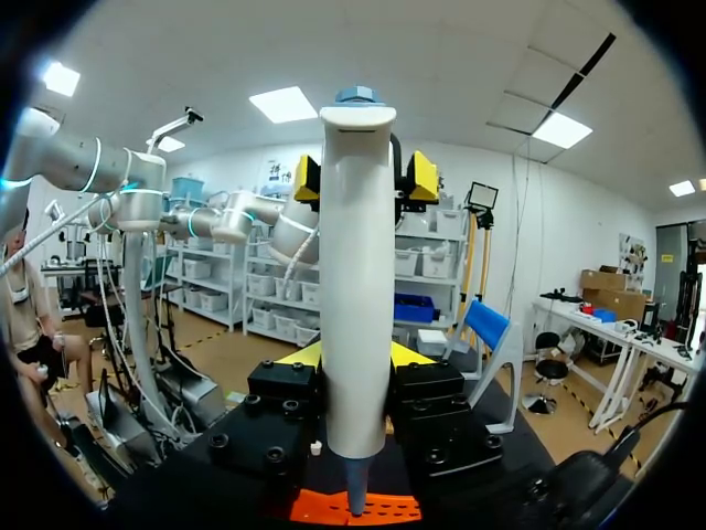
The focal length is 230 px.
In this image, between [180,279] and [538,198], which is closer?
[538,198]

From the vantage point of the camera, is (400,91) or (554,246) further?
(554,246)

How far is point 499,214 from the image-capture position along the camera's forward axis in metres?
2.456

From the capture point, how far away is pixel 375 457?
314mm

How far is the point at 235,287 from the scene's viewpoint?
9.268 ft

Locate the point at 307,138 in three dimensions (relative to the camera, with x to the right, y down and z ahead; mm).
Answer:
(-705, -1657, 2895)

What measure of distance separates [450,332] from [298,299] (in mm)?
1606

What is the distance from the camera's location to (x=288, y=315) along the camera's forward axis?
2602 millimetres

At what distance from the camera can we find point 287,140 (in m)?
2.973

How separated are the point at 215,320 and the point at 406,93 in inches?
141.81

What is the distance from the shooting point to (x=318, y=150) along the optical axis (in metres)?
2.905

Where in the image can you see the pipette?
(356, 276)

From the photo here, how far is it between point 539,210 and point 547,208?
15.7 centimetres

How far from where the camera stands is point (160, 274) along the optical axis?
1324 millimetres

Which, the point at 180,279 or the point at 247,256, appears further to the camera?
the point at 180,279

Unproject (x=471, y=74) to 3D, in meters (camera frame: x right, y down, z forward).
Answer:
(0.917, -1.476, 1.271)

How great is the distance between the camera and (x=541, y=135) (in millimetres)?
1736

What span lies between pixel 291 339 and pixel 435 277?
5.336 ft
